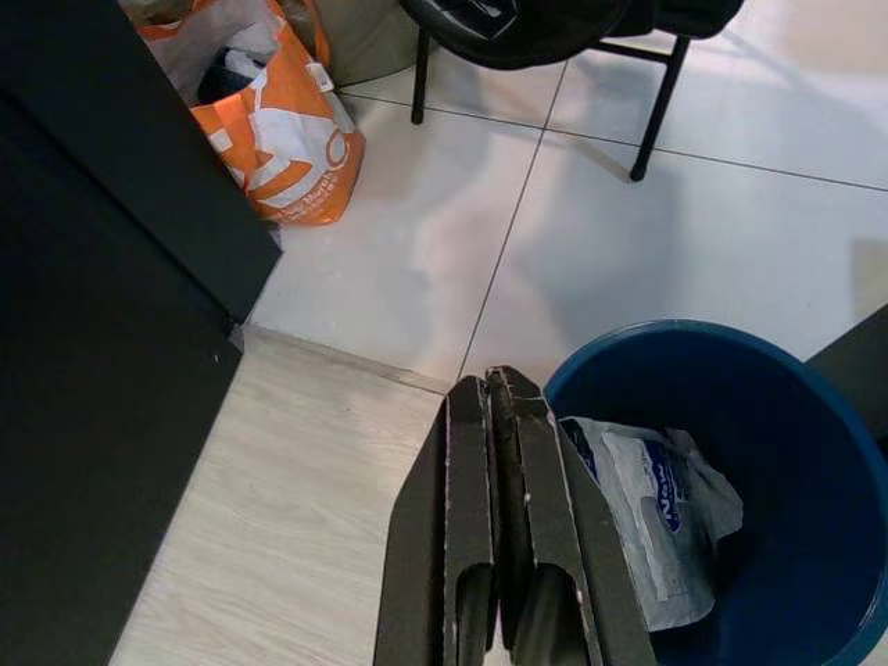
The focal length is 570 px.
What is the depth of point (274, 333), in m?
0.884
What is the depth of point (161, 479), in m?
0.752
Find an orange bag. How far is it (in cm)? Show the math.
Position in the image: (285, 138)
Edge pixels: (211, 141), (320, 70)
Apparent size = √((320 - 211)² + (141 - 70)²) = 130 px
Actual size ≈ 17.9 cm
Distance from the camera = focal length × actual size / apparent size = 570 × 17.9 / 130 = 78.5 cm
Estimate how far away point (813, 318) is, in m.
0.816
